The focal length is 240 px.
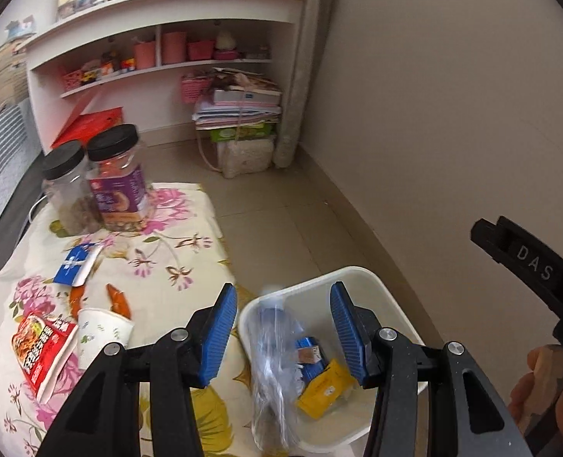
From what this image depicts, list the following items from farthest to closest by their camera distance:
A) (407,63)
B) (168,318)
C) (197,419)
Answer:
1. (407,63)
2. (168,318)
3. (197,419)

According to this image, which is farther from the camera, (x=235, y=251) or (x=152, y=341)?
(x=235, y=251)

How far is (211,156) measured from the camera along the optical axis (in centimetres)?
95.9

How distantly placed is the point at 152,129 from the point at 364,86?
102.5cm

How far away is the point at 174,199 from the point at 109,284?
21.0 centimetres

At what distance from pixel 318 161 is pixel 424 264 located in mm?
582

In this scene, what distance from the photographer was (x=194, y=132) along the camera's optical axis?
1135 millimetres

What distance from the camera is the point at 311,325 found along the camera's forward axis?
456 mm

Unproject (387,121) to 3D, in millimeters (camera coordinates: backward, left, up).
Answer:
(-545, -283, 287)

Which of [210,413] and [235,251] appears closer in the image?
[210,413]

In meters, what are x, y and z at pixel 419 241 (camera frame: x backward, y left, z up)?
(-0.520, -0.343, -0.032)

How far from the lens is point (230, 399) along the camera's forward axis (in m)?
0.212

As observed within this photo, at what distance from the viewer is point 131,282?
11.58 inches

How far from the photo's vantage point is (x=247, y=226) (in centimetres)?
76.7

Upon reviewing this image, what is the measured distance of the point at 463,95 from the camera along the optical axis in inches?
12.50

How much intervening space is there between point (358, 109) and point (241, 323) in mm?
667

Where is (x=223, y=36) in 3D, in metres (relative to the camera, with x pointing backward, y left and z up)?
(-0.702, 0.234, 0.771)

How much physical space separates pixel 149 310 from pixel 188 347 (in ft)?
0.858

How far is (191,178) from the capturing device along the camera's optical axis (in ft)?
3.006

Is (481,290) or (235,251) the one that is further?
(235,251)

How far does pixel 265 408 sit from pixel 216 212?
2.207 feet

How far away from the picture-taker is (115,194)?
0.302 metres

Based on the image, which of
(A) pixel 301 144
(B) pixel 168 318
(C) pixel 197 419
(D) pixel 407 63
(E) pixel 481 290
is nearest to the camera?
(C) pixel 197 419
